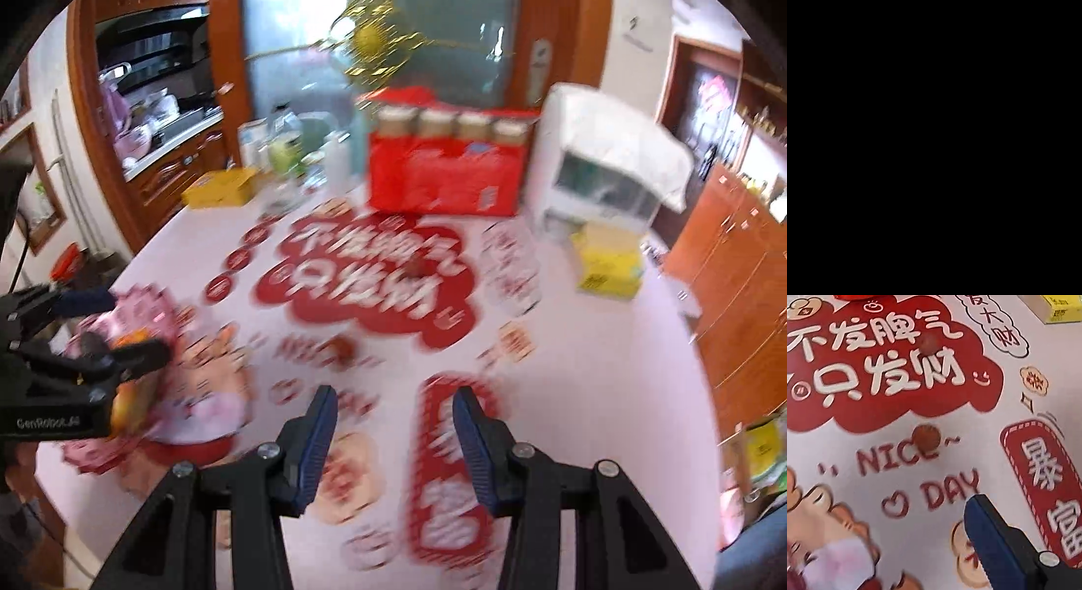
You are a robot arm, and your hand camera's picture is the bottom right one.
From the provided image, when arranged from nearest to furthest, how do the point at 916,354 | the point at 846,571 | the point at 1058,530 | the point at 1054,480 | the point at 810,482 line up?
the point at 846,571
the point at 810,482
the point at 1058,530
the point at 1054,480
the point at 916,354

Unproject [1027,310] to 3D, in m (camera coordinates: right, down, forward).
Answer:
(0.210, -0.266, 0.548)

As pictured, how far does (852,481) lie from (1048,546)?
9.66 inches

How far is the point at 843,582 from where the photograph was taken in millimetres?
255

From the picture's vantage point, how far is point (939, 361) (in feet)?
1.382

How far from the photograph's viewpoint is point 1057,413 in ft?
1.367

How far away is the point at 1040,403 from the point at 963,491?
0.193 metres

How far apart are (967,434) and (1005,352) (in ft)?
0.608

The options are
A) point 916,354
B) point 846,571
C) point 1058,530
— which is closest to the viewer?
point 846,571

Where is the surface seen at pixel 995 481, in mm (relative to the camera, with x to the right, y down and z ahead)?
(74, 47, 343)

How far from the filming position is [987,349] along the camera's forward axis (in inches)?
17.91

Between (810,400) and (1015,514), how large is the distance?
0.961 feet

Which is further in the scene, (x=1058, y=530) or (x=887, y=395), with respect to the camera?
(x=887, y=395)

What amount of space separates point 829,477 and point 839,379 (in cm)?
14.3

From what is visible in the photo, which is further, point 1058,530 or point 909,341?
point 909,341

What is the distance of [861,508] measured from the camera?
0.296 m

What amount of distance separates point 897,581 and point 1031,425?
10.46 inches

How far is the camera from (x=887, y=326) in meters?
0.442

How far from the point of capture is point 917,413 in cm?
36.8

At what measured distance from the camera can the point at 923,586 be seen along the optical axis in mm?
270

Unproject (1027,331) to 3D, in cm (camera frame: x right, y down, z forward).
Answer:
(18.8, -20.1, 50.7)

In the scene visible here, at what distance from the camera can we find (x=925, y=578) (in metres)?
0.275
